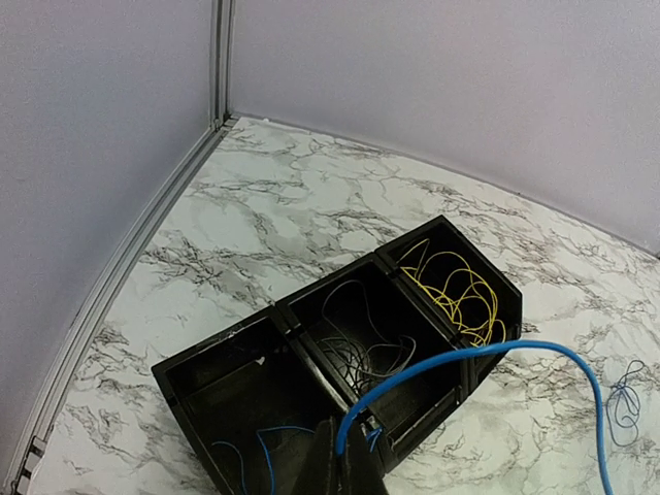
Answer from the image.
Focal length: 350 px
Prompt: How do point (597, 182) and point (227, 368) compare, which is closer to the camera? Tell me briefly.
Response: Going with point (227, 368).

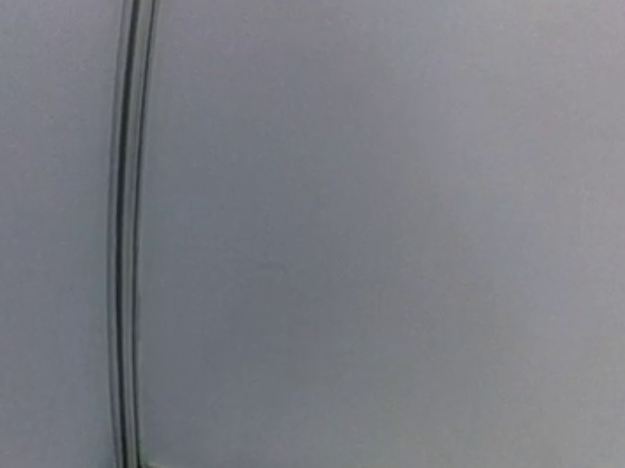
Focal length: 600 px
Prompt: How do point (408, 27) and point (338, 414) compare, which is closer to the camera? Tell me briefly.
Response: Going with point (408, 27).

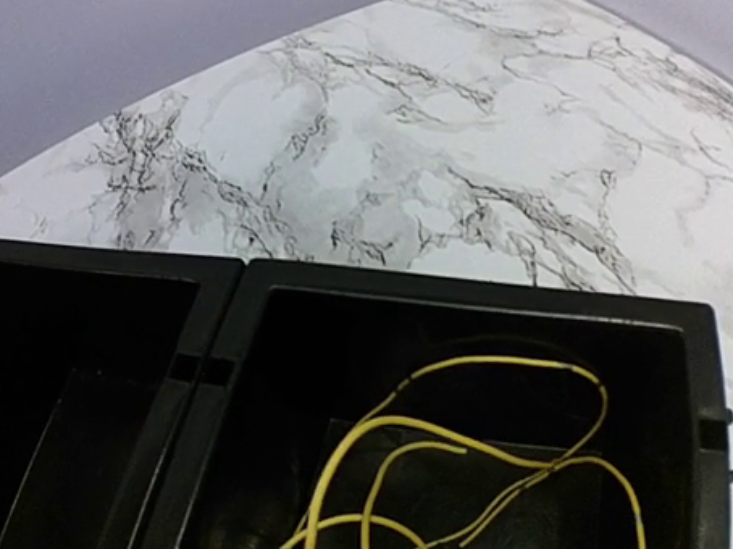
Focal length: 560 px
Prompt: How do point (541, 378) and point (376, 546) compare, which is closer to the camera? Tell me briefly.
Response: Going with point (541, 378).

